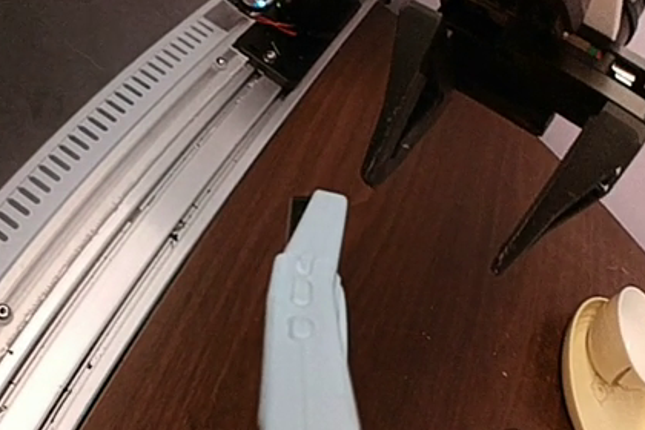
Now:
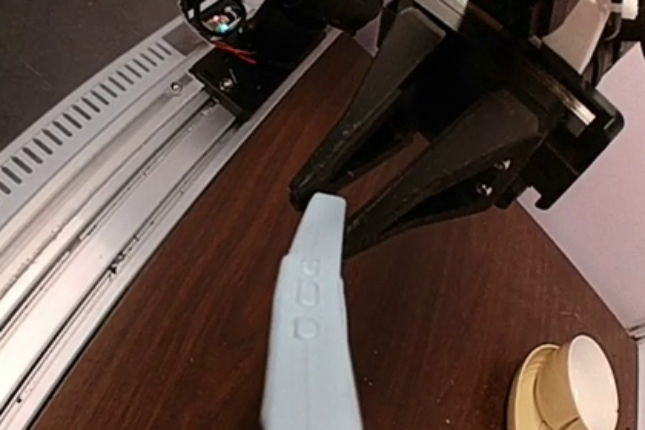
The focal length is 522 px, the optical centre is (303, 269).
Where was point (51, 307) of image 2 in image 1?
[117, 275]
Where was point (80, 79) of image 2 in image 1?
[128, 59]
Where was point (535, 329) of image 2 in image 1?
[584, 283]
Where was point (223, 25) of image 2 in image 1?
[260, 1]
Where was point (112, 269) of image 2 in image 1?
[174, 236]
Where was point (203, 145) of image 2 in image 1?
[252, 115]
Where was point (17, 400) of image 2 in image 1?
[88, 366]
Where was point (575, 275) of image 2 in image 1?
[620, 231]
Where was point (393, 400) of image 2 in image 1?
[451, 353]
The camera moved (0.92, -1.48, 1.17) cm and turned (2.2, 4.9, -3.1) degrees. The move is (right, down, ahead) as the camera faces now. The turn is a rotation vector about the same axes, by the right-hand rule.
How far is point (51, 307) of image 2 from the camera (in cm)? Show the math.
In image 1: (117, 275)
Lens distortion: too large to triangulate
Estimated depth ≈ 29.4 cm
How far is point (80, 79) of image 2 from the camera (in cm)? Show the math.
In image 1: (128, 59)
Lens distortion: too large to triangulate
Estimated depth ≈ 36.2 cm
